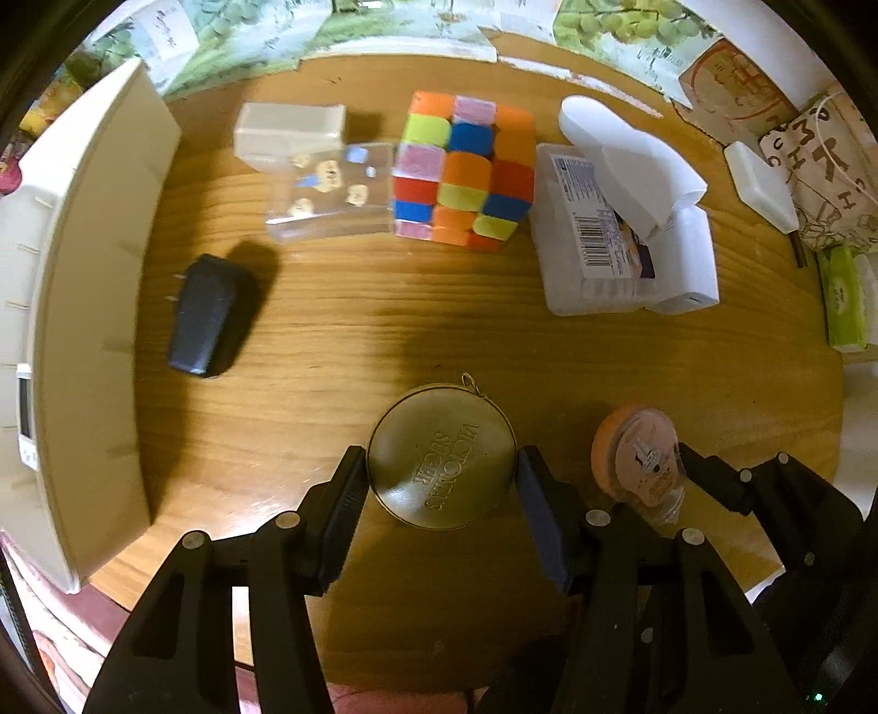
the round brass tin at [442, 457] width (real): 5.3 cm
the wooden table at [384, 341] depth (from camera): 15.7 cm
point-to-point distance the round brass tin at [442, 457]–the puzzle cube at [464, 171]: 10.3 cm
